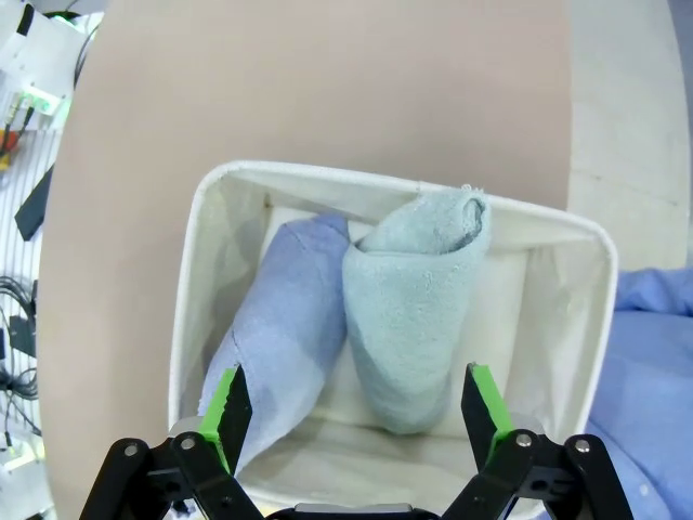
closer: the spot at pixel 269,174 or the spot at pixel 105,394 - The spot at pixel 269,174.
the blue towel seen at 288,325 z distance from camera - 0.267 metres.
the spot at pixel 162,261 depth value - 0.380 metres.
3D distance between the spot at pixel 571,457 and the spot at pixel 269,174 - 0.216 metres.
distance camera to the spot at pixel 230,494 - 0.076 metres.
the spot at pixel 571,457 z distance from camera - 0.082 metres.
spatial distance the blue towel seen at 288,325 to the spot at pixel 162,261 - 0.195 metres.
